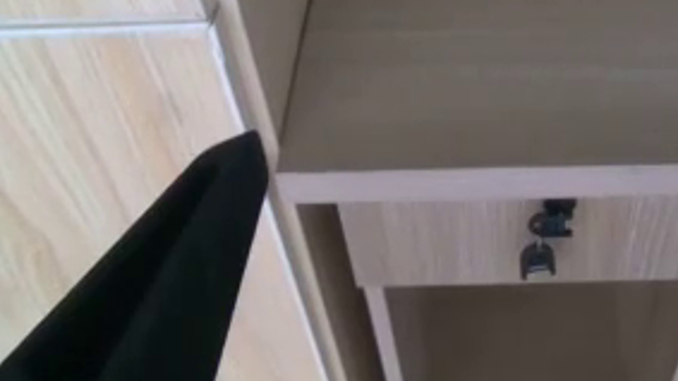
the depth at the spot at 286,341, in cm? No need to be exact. about 65 centimetres
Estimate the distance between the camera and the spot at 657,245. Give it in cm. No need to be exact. about 54 centimetres
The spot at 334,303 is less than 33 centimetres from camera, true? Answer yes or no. no
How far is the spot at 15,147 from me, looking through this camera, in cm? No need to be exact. about 51 centimetres
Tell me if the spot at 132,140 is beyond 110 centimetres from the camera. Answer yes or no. no
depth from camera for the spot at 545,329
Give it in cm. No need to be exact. about 104 centimetres
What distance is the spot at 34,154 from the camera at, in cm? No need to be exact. about 51 centimetres
